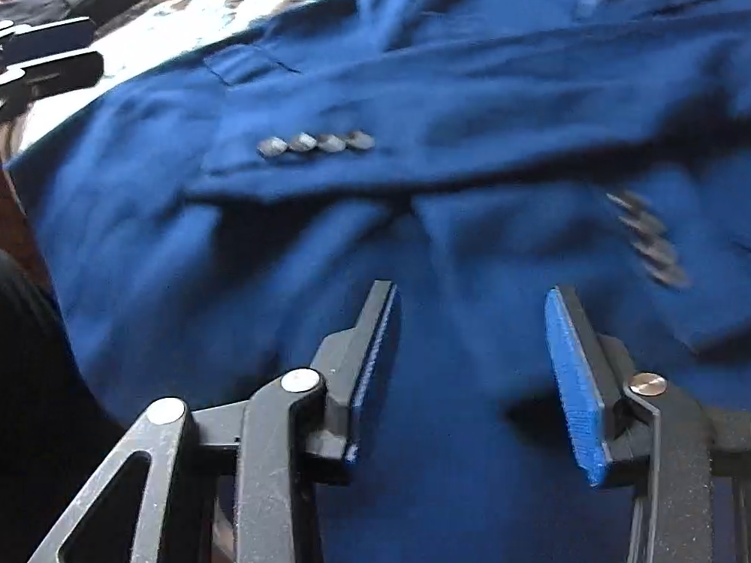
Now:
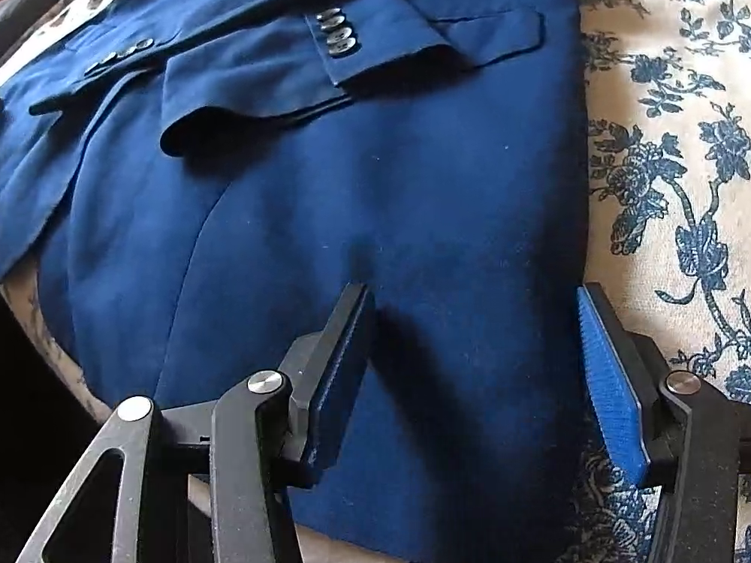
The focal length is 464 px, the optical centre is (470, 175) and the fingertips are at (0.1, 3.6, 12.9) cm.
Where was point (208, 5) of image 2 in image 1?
[451, 114]
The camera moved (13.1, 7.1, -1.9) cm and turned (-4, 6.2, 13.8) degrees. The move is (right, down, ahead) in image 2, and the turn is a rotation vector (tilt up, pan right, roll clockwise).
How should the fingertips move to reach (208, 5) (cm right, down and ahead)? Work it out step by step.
Match in image 1: (451, 114)
Lens distortion: too large to triangulate
Depth ≈ 26.1 cm
Right of the camera ≈ -17.7 cm
Down from the camera ≈ -11.5 cm
Offset = (right, down, depth) − fingertips = (-17.7, -11.5, 26.1) − (0.1, 3.6, 12.9) = (-17.8, -15.1, 13.2) cm
Would the fingertips close on that exact spot? no
